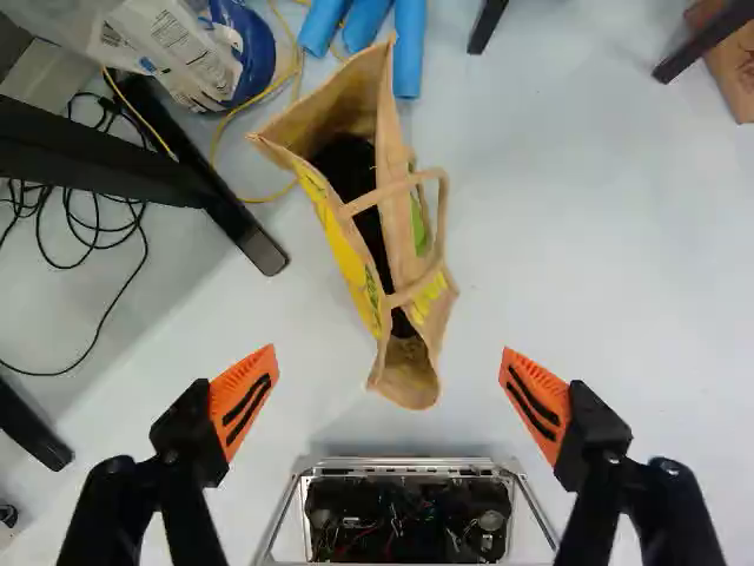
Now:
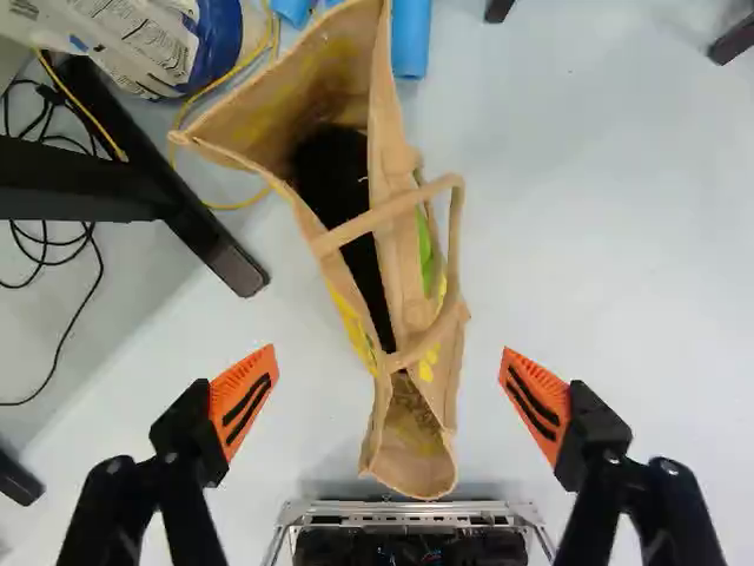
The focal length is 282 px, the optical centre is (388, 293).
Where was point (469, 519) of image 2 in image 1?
[459, 471]
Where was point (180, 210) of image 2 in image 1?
[219, 201]
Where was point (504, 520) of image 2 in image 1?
[489, 472]
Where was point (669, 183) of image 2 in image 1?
[624, 182]
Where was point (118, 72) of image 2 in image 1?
[176, 89]
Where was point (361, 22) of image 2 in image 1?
[371, 62]
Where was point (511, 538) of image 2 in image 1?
[496, 487]
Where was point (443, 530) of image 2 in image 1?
[436, 480]
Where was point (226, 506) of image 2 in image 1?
[243, 467]
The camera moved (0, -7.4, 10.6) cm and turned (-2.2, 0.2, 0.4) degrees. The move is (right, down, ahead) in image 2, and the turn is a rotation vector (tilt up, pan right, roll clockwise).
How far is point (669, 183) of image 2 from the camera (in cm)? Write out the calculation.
Same point in image 1: (624, 182)
Lens distortion: too large to triangulate
Depth ≈ 52.7 cm
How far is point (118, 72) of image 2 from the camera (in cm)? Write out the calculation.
Same point in image 1: (176, 89)
Lens distortion: too large to triangulate
Depth ≈ 40.1 cm
